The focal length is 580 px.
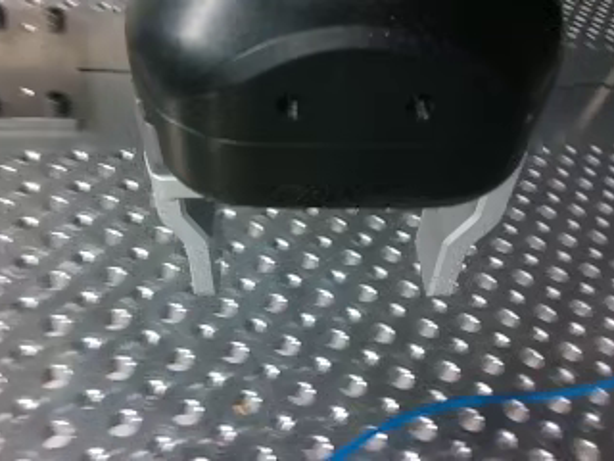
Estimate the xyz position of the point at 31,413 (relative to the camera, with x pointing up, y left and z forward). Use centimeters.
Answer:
(-5.7, 8.6, 17.7)

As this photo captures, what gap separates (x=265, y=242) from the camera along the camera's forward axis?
9.84 inches

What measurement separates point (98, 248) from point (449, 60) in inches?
7.27

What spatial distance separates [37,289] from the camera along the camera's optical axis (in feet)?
0.68

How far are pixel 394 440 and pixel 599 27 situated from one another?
44.6 centimetres

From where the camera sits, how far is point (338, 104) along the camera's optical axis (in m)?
0.08

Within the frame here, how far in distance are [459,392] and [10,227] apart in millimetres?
184

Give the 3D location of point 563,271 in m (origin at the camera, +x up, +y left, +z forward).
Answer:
(-0.020, -0.121, 0.283)

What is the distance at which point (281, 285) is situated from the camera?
0.775 ft

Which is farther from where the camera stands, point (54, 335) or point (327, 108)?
point (54, 335)

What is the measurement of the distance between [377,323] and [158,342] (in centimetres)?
8.6

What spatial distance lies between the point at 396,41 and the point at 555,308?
0.22 m

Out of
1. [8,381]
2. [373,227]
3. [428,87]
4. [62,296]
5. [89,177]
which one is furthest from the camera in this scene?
[373,227]

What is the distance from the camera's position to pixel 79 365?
0.628ft

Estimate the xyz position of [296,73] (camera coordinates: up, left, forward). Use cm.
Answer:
(2.0, 0.1, 7.4)

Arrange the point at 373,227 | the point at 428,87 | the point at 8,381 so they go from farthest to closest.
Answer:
1. the point at 373,227
2. the point at 8,381
3. the point at 428,87

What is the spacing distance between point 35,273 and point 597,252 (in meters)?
0.26

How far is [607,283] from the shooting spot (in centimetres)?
28.4

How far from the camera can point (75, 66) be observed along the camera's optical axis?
30.2cm

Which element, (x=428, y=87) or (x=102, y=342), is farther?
(x=102, y=342)

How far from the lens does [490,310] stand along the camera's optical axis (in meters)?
0.25

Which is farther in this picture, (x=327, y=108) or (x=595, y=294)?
(x=595, y=294)

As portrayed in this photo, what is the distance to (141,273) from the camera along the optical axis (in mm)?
223
